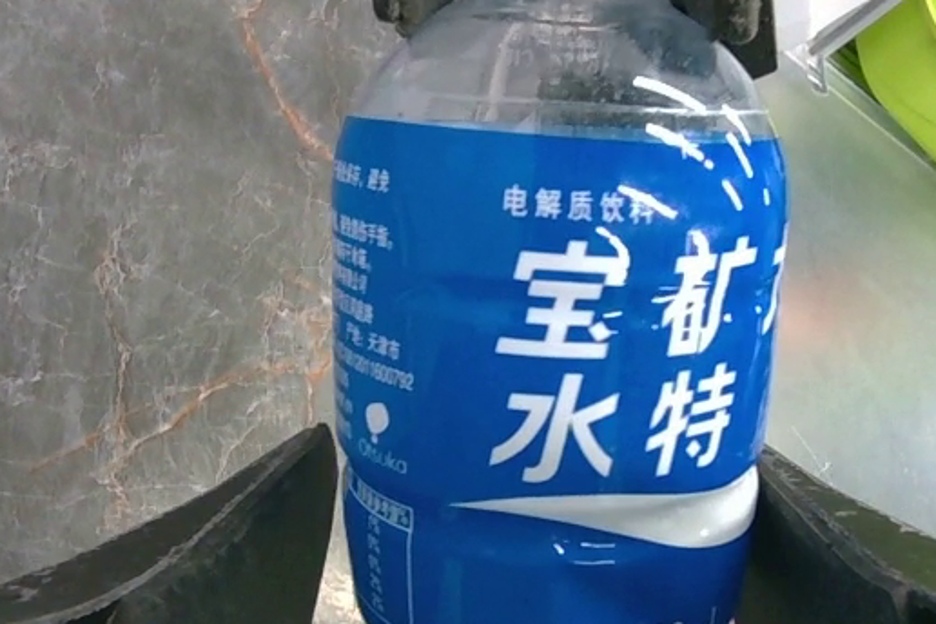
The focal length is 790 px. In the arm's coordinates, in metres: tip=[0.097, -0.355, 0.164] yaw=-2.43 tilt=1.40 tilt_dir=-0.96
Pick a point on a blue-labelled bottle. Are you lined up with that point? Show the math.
Blue-labelled bottle: pixel (561, 191)
Going straight down, the gripper lands at: (276, 585)
Offset right in the picture ≈ -0.039 m (measured in the arm's xy plane; from this camera angle, the point appears right of the landing spot)
Offset up in the picture ≈ -0.004 m
Picture right, in the arm's axes = (cos(yaw), sin(yaw)) = (cos(-2.43), sin(-2.43)) = (-0.757, -0.653)
Picture up, in the arm's axes = (-sin(yaw), cos(yaw)) = (0.653, -0.757)
Move = offset right × picture right + offset up × picture up = -0.039 × (-0.757, -0.653) + (-0.004) × (0.653, -0.757) = (0.027, 0.028) m
New position = tip + move = (0.097, -0.355) + (0.027, 0.028) = (0.124, -0.327) m
Distance to move = √(0.027² + 0.028²) = 0.039 m
Lined up (within 0.02 m)? 0.039 ≥ 0.02, so no
